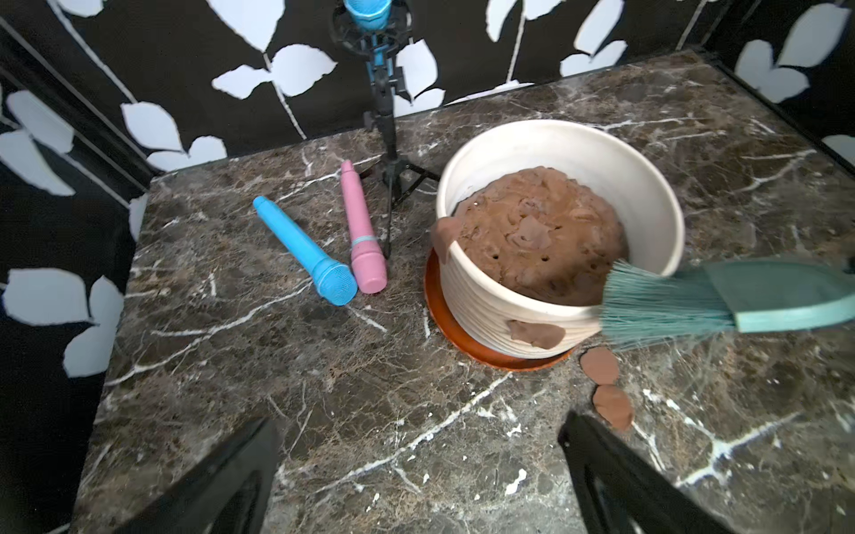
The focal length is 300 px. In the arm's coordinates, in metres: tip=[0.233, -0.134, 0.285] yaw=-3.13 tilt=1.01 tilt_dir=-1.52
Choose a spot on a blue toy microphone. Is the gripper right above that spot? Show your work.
Blue toy microphone: at (334, 279)
Going straight down, the gripper lands at: (433, 443)
Offset right in the picture ≈ -0.124 m
Offset up in the picture ≈ 0.170 m
Picture right, in the arm's axes = (cos(yaw), sin(yaw)) = (cos(-3.13), sin(-3.13)) = (-1.000, -0.012)
Picture up, in the arm's axes = (-sin(yaw), cos(yaw)) = (0.012, -1.000)
Move = offset right × picture right + offset up × picture up = -0.124 × (-1.000, -0.012) + 0.170 × (0.012, -1.000) = (0.126, -0.169) m
Goal = tip + move = (0.233, -0.134) + (0.126, -0.169) = (0.359, -0.303) m
Distance to move = √(0.126² + (-0.169)²) = 0.211 m
Lined up (within 0.02 m)? 0.211 ≥ 0.02, so no
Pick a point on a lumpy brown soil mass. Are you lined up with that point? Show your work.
Lumpy brown soil mass: at (541, 234)
Going straight down, the gripper lands at: (433, 443)
Offset right in the picture ≈ 0.118 m
Offset up in the picture ≈ 0.175 m
Picture right, in the arm's axes = (cos(yaw), sin(yaw)) = (cos(-3.13), sin(-3.13)) = (-1.000, -0.012)
Picture up, in the arm's axes = (-sin(yaw), cos(yaw)) = (0.012, -1.000)
Move = offset right × picture right + offset up × picture up = 0.118 × (-1.000, -0.012) + 0.175 × (0.012, -1.000) = (-0.116, -0.176) m
Goal = tip + move = (0.233, -0.134) + (-0.116, -0.176) = (0.117, -0.310) m
Distance to move = √((-0.116)² + (-0.176)²) = 0.211 m
Lined up (within 0.02 m)? 0.211 ≥ 0.02, so no
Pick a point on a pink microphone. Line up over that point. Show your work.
Pink microphone: at (366, 256)
Going straight down, the gripper lands at: (433, 443)
Offset right in the picture ≈ -0.084 m
Offset up in the picture ≈ 0.199 m
Picture right, in the arm's axes = (cos(yaw), sin(yaw)) = (cos(-3.13), sin(-3.13)) = (-1.000, -0.012)
Picture up, in the arm's axes = (-sin(yaw), cos(yaw)) = (0.012, -1.000)
Move = offset right × picture right + offset up × picture up = -0.084 × (-1.000, -0.012) + 0.199 × (0.012, -1.000) = (0.086, -0.198) m
Goal = tip + move = (0.233, -0.134) + (0.086, -0.198) = (0.319, -0.332) m
Distance to move = √(0.086² + (-0.198)²) = 0.216 m
Lined up before moving (within 0.02 m)? 0.216 ≥ 0.02, so no
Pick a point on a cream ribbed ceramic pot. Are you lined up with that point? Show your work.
Cream ribbed ceramic pot: at (562, 145)
Going straight down, the gripper lands at: (433, 443)
Offset right in the picture ≈ 0.149 m
Offset up in the picture ≈ 0.262 m
Picture right, in the arm's axes = (cos(yaw), sin(yaw)) = (cos(-3.13), sin(-3.13)) = (-1.000, -0.012)
Picture up, in the arm's axes = (-sin(yaw), cos(yaw)) = (0.012, -1.000)
Move = offset right × picture right + offset up × picture up = 0.149 × (-1.000, -0.012) + 0.262 × (0.012, -1.000) = (-0.146, -0.264) m
Goal = tip + move = (0.233, -0.134) + (-0.146, -0.264) = (0.087, -0.398) m
Distance to move = √((-0.146)² + (-0.264)²) = 0.302 m
Lined up (within 0.02 m)? 0.302 ≥ 0.02, so no
